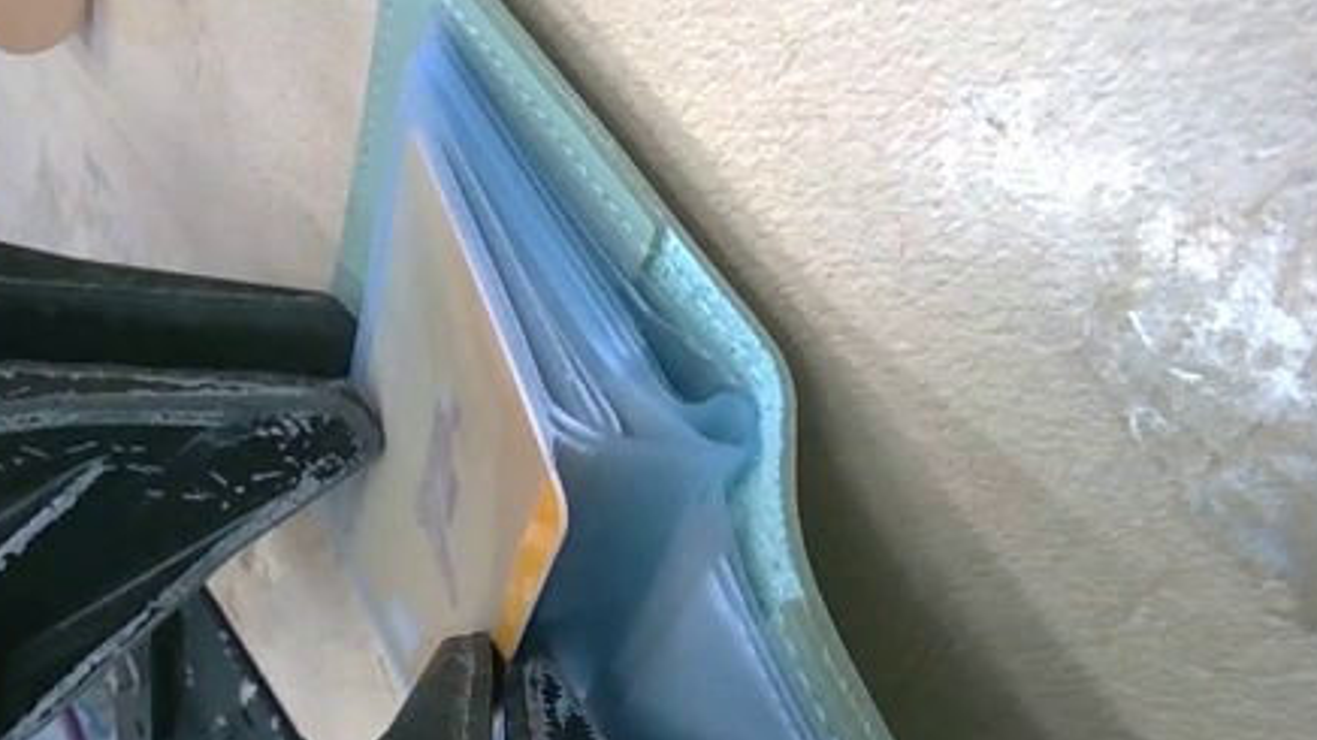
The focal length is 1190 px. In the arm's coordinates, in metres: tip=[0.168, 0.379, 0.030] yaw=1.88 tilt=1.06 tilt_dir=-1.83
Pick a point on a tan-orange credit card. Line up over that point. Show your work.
Tan-orange credit card: at (460, 518)
Spot straight below the gripper: (612, 630)
Gap right in the image ≈ -0.013 m
Gap up in the image ≈ 0.016 m
Image right, in the arm's axes = (cos(yaw), sin(yaw)) = (cos(1.88), sin(1.88)) = (-0.304, 0.953)
Image up, in the arm's axes = (-sin(yaw), cos(yaw)) = (-0.953, -0.304)
Move = gap right × image right + gap up × image up = -0.013 × (-0.304, 0.953) + 0.016 × (-0.953, -0.304) = (-0.011, -0.017) m
Target = tip + move = (0.168, 0.379) + (-0.011, -0.017) = (0.157, 0.362) m
Distance to move = √((-0.011)² + (-0.017)²) = 0.02025 m
Lined up to begin with (within 0.02 m)? 0.02025 ≥ 0.02, so no
